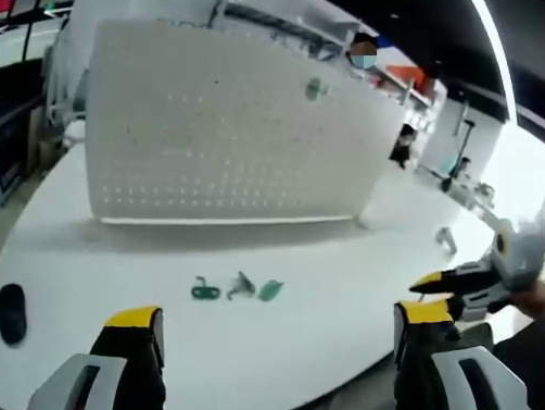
- distance the point at (419, 282) to the white table near (143, 250) (millimeters): 435
- the white pegboard mounting plate near (218, 129) camera range (millimeters): 377
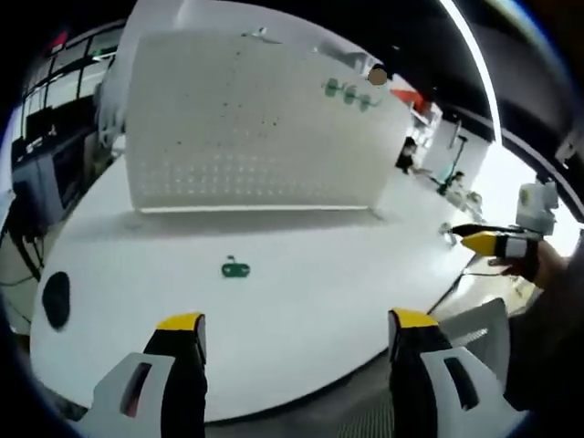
- distance the hook assembly near (235, 270) to the upright pegboard mounting plate near (246, 129) (millimeters): 256
- the point at (433, 317) camera range (millimeters): 295
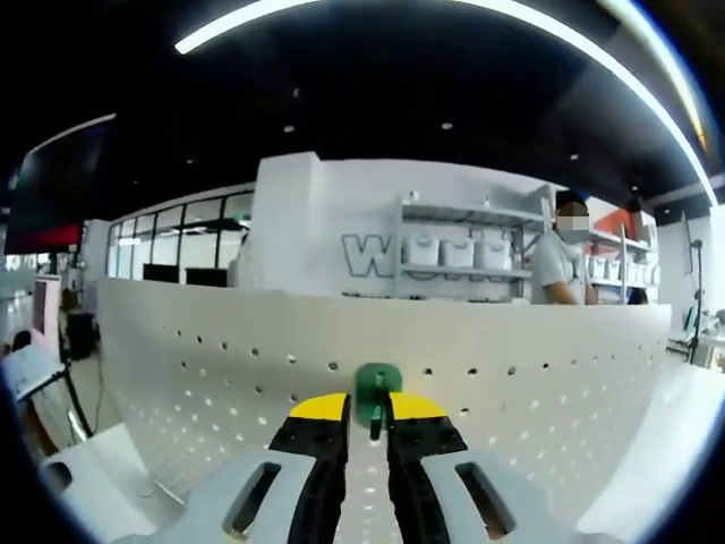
- distance the green hook near (377, 392) to the white perforated mounting plate near (204, 375) (millimeters): 129
- the white perforated mounting plate near (204, 375) camera range (millimeters): 139
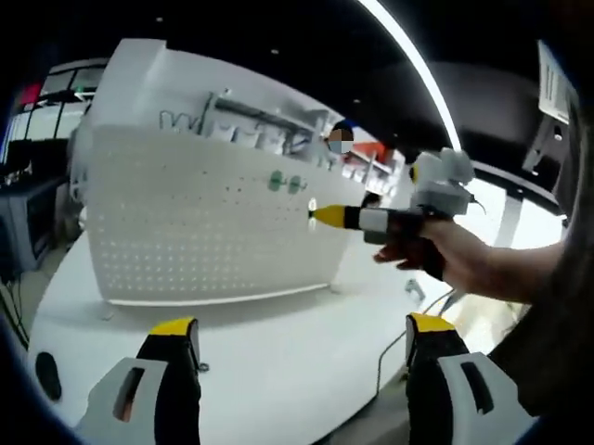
- distance the white table near (278, 343) to the point at (326, 107) (millimeters): 3792
- the point at (253, 389) camera range (millimeters): 242
